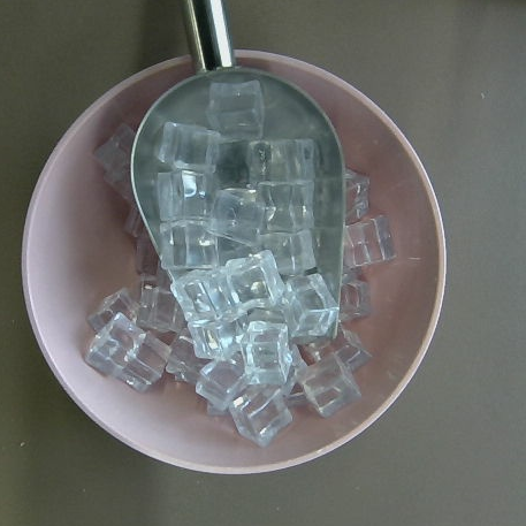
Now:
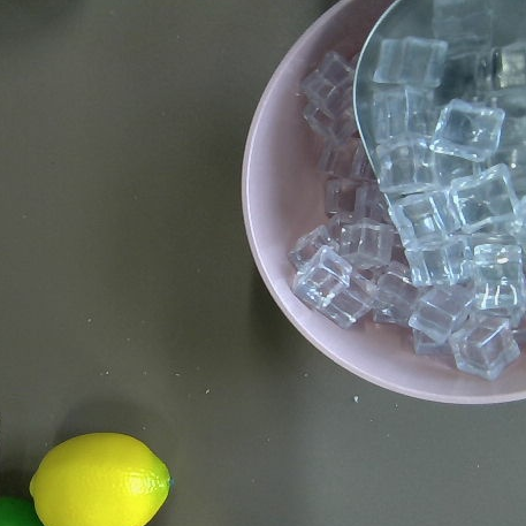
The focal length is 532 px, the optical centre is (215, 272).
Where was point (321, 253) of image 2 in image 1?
[113, 321]
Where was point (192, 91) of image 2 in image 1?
[7, 137]
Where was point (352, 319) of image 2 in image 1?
[148, 382]
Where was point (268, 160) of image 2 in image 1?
[60, 228]
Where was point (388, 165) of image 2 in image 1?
[170, 242]
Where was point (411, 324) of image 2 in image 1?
[197, 390]
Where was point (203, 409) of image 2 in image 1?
[17, 462]
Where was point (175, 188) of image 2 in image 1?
out of view
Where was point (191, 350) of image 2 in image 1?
[5, 402]
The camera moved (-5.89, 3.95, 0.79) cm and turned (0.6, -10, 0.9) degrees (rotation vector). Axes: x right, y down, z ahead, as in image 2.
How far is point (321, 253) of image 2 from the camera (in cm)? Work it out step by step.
Match in image 1: (113, 321)
Lens distortion: small
Corrected for the turn = (113, 321) rotated by (-0.6, 10, -0.9) degrees = (208, 327)
Parallax in x = 208 - 321 = -113 px
Pixels from centre = 208 - 215 = -7 px
Depth = (focal length · move right - pixels from centre · move ahead) / parallax = (532 · (-5.89) - (-7) · 0.79) / (-113) = (-3133.48 - (-5.53)) / (-113) = -3127.95 / (-113) = 27.7 cm
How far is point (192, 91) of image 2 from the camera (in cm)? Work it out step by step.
Match in image 1: (7, 137)
Lens distortion: small
Corrected for the turn = (7, 137) rotated by (-0.6, 10, -0.9) degrees = (107, 152)
Parallax in x = 107 - 192 = -85 px
Pixels from centre = 107 - 215 = -108 px
Depth = (focal length · move right - pixels from centre · move ahead) / parallax = (532 · (-5.89) - (-108) · 0.79) / (-85) = (-3133.48 - (-85.32)) / (-85) = -3048.16 / (-85) = 35.9 cm
